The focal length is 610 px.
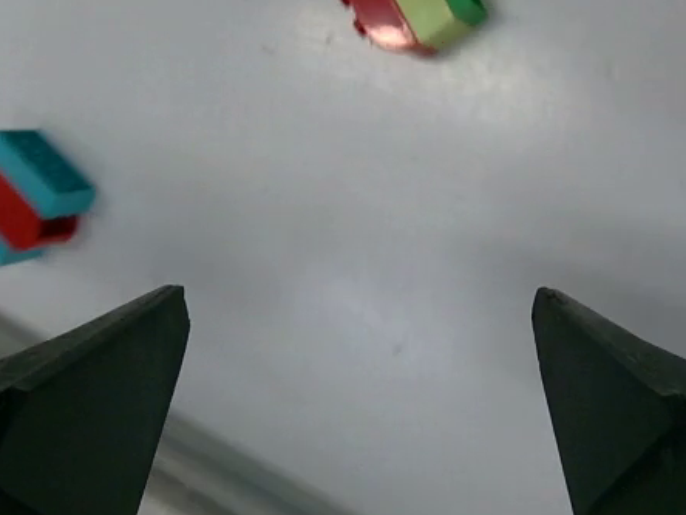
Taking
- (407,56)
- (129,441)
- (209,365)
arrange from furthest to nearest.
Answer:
1. (209,365)
2. (407,56)
3. (129,441)

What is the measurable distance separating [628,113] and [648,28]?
3.7 centimetres

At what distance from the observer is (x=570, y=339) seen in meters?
0.12

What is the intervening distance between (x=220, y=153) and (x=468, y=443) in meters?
0.22

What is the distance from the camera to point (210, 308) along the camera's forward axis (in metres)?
0.39

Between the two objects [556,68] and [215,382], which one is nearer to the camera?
[556,68]

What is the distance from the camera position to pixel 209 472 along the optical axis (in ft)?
1.41

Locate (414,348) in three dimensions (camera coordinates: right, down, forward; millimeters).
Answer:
(39, 49, 331)

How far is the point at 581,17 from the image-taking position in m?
0.26

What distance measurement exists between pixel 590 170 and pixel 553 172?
17mm

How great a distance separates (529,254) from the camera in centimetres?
29.4

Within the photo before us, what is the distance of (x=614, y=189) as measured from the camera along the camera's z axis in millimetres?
271

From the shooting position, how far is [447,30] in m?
0.27

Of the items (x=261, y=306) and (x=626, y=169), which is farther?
(x=261, y=306)

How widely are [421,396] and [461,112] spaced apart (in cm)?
15.4

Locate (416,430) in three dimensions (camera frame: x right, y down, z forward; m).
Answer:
(0.041, 0.096, 0.341)

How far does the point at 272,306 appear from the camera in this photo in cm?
36.6

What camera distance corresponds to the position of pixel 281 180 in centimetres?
34.5

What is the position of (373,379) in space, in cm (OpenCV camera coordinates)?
(1.7, 6.9, 34.6)

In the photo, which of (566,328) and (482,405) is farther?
(482,405)

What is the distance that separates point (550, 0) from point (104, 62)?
27.2 centimetres

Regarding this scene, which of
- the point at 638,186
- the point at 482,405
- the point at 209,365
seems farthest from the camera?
the point at 209,365

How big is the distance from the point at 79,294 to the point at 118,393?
34.7 centimetres
